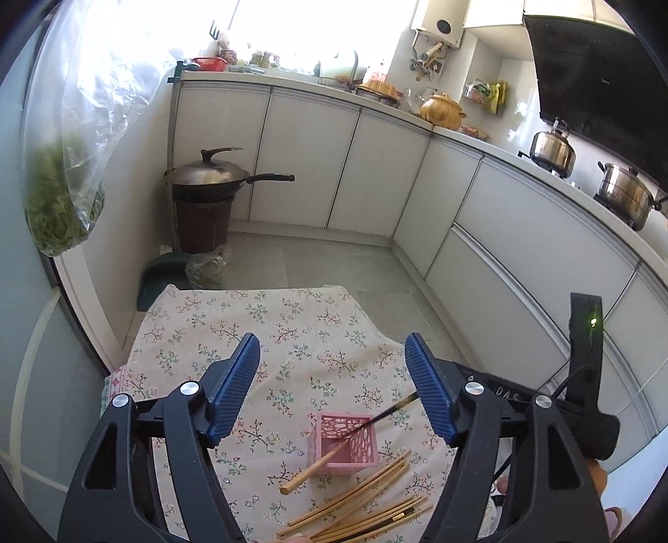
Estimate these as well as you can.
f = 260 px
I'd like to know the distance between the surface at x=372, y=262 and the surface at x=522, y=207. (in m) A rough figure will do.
0.8

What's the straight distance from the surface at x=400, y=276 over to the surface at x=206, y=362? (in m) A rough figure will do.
1.1

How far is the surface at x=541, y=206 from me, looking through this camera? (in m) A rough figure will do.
0.6

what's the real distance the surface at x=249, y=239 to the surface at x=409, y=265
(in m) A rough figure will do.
0.8

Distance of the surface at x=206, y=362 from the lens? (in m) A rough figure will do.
0.4

